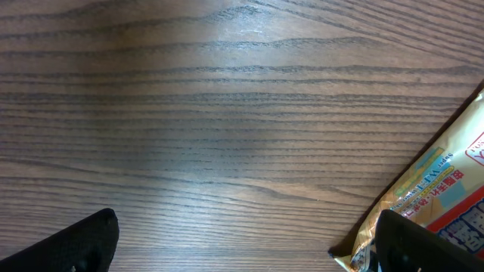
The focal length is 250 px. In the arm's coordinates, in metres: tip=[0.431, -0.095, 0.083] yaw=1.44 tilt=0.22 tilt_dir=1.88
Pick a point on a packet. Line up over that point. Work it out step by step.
Packet: at (435, 193)
Spot straight below the gripper: (217, 140)
Gap right in the picture ≈ 0.201 m
Gap up in the picture ≈ -0.063 m
Picture right, in the arm's axes = (cos(yaw), sin(yaw)) = (cos(1.44), sin(1.44)) = (0.130, 0.991)
Picture up, in the arm's axes = (-sin(yaw), cos(yaw)) = (-0.991, 0.130)
Move = gap right * picture right + gap up * picture up = 0.201 * (0.130, 0.991) + (-0.063) * (-0.991, 0.130) = (0.089, 0.191) m
Goal = tip + move = (0.431, -0.095) + (0.089, 0.191) = (0.520, 0.096) m
Distance to move = sqrt(0.089^2 + 0.191^2) = 0.211 m
Lined up before the move (within 0.02 m)? 0.211 >= 0.02, so no
